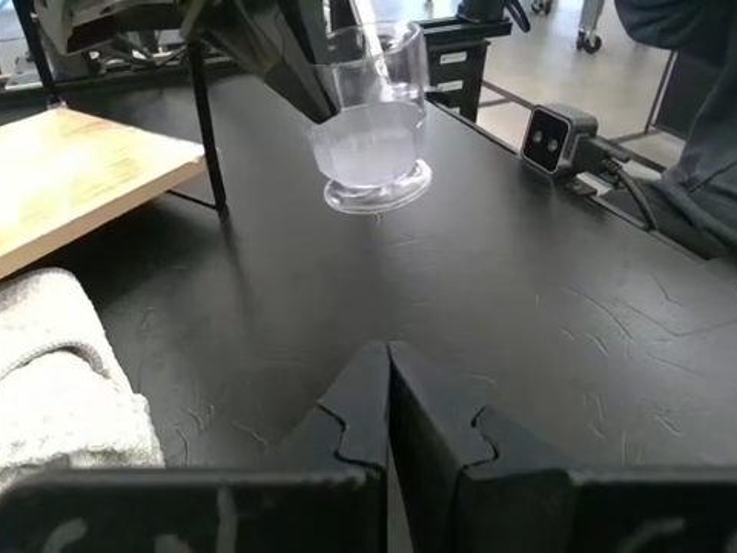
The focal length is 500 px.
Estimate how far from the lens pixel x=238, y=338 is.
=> 27.2 centimetres
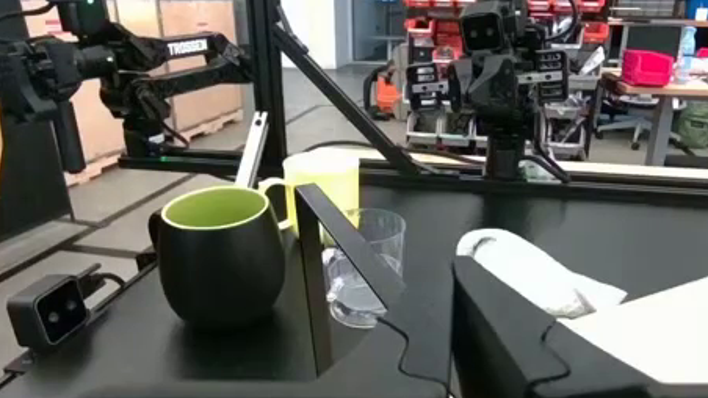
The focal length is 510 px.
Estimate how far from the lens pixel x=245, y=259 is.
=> 41.7 centimetres
